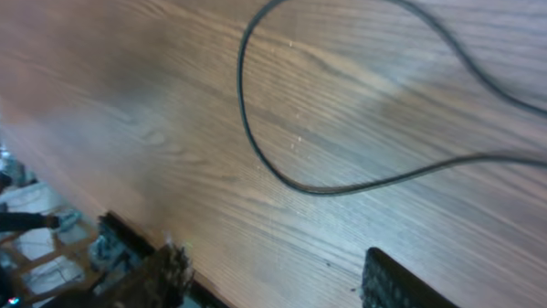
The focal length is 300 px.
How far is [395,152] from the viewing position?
24.6cm

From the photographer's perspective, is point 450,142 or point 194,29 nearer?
point 450,142

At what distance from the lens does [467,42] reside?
20.0 cm

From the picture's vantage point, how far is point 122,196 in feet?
1.616

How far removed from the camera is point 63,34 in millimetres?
450

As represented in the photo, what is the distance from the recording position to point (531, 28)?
0.596ft

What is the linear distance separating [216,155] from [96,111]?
0.804 feet

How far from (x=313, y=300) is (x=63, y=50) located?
514mm

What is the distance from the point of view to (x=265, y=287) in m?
0.378

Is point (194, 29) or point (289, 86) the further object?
point (194, 29)

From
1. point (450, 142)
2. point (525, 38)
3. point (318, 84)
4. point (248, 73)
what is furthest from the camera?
point (248, 73)

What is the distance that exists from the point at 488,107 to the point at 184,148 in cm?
32.0

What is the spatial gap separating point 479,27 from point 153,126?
14.44 inches

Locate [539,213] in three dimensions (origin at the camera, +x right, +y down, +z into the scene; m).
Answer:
(0.190, 0.042, 0.207)

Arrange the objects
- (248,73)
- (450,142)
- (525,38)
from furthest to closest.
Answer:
(248,73)
(450,142)
(525,38)

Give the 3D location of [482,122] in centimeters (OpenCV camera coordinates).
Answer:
(15.0, -2.3, 20.9)

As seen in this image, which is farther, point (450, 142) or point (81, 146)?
point (81, 146)

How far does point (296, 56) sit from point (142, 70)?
0.221 metres

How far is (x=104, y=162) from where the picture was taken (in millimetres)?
493

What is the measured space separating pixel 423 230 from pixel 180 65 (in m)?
0.305

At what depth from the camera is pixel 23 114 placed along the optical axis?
1.988ft

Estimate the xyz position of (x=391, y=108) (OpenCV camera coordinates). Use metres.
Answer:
(0.096, -0.037, 0.238)
